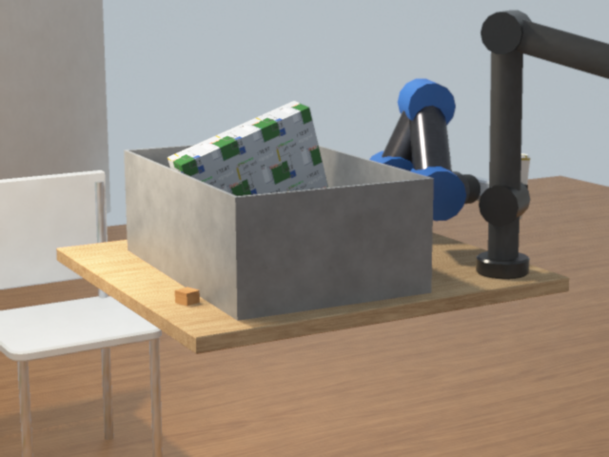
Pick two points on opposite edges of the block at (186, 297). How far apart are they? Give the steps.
Actual size ≈ 4.4 cm
Edges: (175, 297), (199, 297)
Size in the image = 199 - 175 = 24 px
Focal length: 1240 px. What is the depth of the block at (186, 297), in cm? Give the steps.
Depth = focal length * actual size / size in the image = 1240 * 4.4 / 24 = 227.3 cm
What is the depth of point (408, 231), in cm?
229.6
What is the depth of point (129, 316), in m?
3.594
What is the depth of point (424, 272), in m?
2.330
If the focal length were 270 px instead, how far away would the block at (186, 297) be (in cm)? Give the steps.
Depth = focal length * actual size / size in the image = 270 * 4.4 / 24 = 49.5 cm
